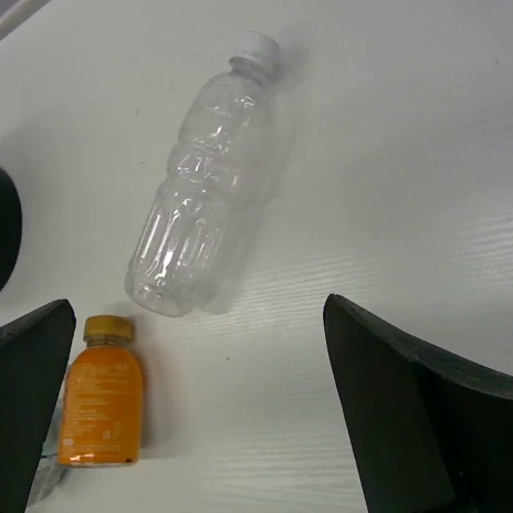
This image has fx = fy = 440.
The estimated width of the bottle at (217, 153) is 2.9 in.
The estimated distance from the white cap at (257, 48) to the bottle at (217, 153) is 3.3 in.
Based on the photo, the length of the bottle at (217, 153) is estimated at 9.1 in.
